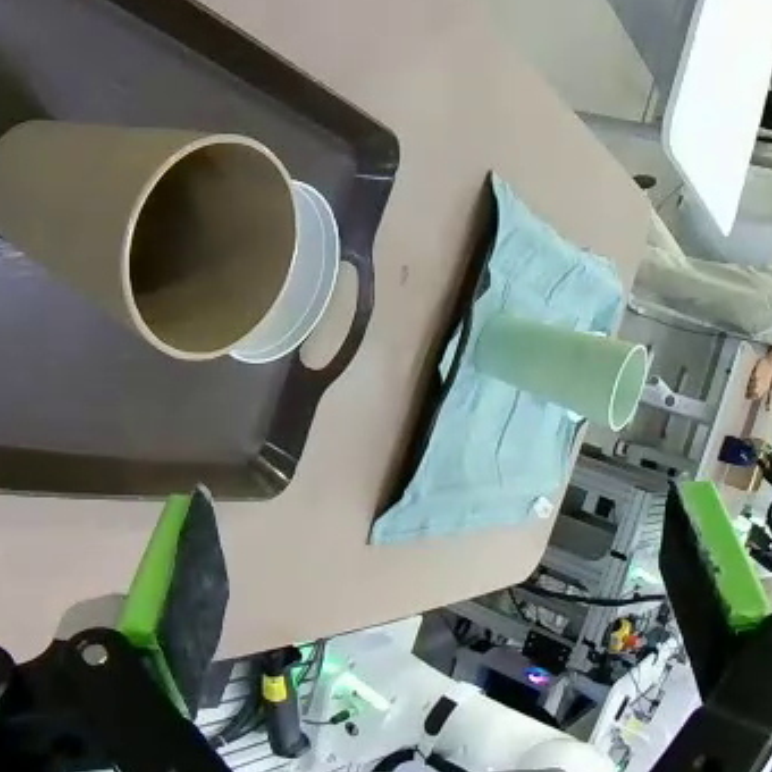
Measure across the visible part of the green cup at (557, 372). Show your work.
Real size ≈ 6.9 cm
Endpoints: (549, 397), (571, 330)
Size in the image = √((571 - 549)² + (397 - 330)²) = 71 px
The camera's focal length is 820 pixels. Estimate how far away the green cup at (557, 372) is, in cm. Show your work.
Depth = focal length · real size / size in the image = 820 · 6.9 / 71 = 79.7 cm
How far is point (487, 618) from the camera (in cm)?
251.5
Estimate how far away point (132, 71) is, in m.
0.42
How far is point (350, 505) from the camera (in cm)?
71.8
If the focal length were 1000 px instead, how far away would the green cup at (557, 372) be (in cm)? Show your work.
Depth = focal length · real size / size in the image = 1000 · 6.9 / 71 = 97.2 cm
